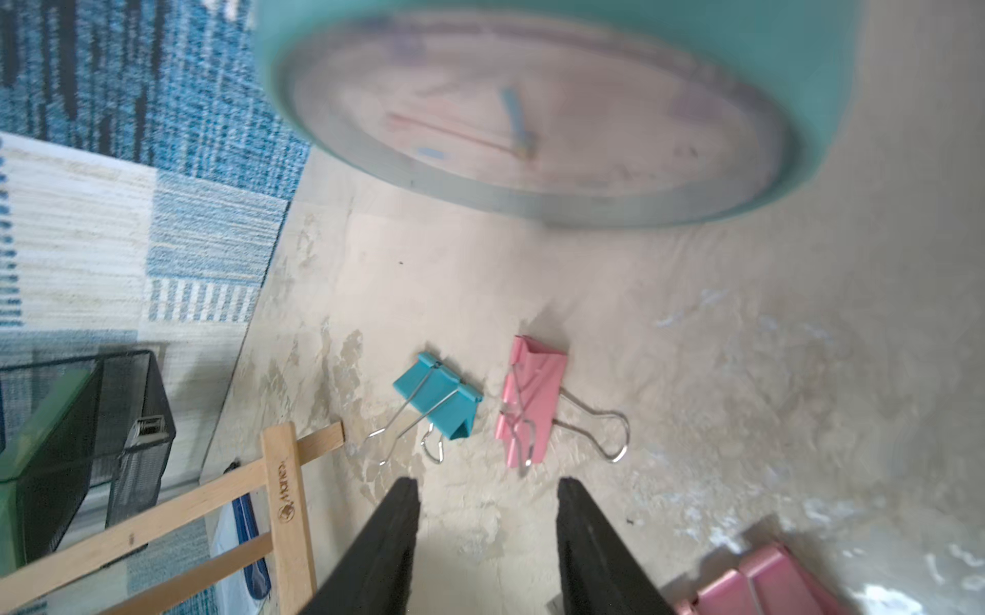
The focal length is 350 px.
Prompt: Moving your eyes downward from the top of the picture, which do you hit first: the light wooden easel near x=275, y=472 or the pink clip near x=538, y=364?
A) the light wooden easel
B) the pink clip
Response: B) the pink clip

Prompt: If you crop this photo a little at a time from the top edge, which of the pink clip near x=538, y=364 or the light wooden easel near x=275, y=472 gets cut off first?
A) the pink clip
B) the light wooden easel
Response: A) the pink clip

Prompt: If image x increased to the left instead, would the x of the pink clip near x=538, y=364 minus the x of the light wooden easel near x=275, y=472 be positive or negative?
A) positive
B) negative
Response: B) negative

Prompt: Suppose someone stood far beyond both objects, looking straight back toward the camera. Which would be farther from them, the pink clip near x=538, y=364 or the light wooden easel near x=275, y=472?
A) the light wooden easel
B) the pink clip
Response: B) the pink clip

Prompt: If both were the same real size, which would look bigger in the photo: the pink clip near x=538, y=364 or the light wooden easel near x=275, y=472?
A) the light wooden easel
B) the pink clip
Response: B) the pink clip

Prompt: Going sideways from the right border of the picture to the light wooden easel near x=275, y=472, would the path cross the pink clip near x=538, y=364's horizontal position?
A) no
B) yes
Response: B) yes

